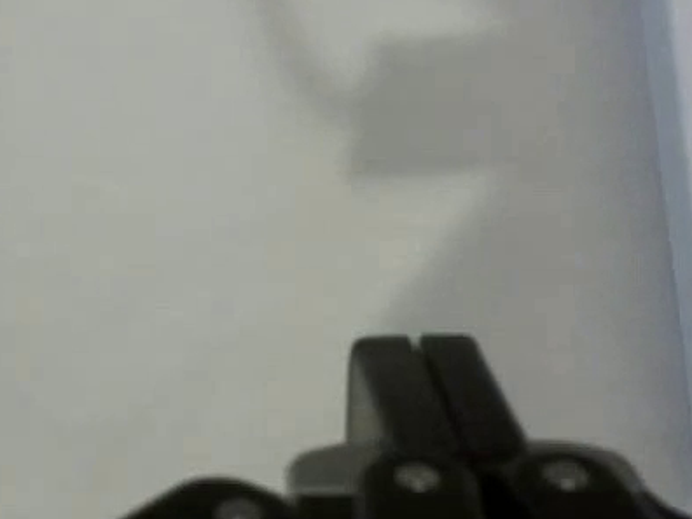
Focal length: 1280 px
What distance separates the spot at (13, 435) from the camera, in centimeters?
Approx. 28.9 cm
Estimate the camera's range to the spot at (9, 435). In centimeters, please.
Approx. 28.9 cm
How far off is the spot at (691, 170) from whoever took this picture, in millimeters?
Approx. 371 mm
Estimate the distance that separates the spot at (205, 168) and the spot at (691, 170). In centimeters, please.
Approx. 13.5 cm
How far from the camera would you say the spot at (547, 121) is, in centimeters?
Approx. 38.1 cm
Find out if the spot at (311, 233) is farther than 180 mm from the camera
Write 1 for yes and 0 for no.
1
